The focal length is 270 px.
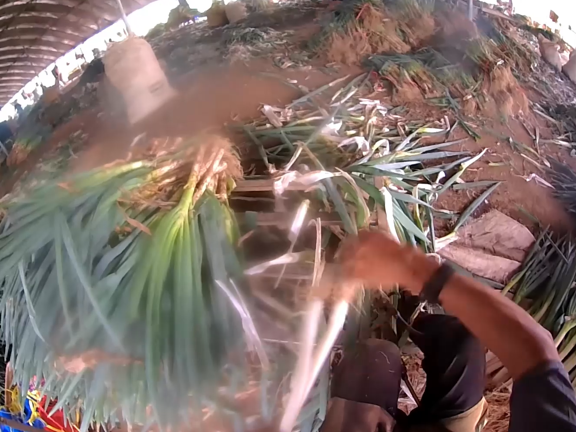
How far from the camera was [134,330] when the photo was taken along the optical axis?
42.3 cm

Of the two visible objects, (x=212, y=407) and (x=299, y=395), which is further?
(x=212, y=407)

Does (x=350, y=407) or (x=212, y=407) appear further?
(x=212, y=407)

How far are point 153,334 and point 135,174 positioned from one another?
15.57 inches

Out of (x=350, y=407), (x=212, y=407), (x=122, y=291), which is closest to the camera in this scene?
(x=350, y=407)

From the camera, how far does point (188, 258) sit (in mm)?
549

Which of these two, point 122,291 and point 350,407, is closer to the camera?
point 350,407

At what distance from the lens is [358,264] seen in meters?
0.430

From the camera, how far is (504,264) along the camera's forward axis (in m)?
0.763

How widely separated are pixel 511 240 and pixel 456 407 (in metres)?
0.822

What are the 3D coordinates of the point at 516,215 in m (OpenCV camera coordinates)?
(1.049, -0.008, 0.895)

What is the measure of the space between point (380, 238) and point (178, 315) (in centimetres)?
41.9

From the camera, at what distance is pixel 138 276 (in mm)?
453

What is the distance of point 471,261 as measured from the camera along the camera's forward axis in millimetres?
834

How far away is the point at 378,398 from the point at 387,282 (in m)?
0.211

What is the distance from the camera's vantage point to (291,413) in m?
0.341

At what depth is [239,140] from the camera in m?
1.442

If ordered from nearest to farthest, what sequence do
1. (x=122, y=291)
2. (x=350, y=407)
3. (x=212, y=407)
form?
1. (x=350, y=407)
2. (x=122, y=291)
3. (x=212, y=407)

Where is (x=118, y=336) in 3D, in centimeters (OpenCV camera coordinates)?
(-31.8, 22.9, 39.6)

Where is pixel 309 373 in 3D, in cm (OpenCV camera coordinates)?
(3.8, 25.4, 37.8)

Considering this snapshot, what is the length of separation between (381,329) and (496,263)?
0.631 m

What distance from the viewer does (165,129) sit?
1774 mm

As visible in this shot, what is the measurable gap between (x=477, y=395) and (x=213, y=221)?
2.372 feet
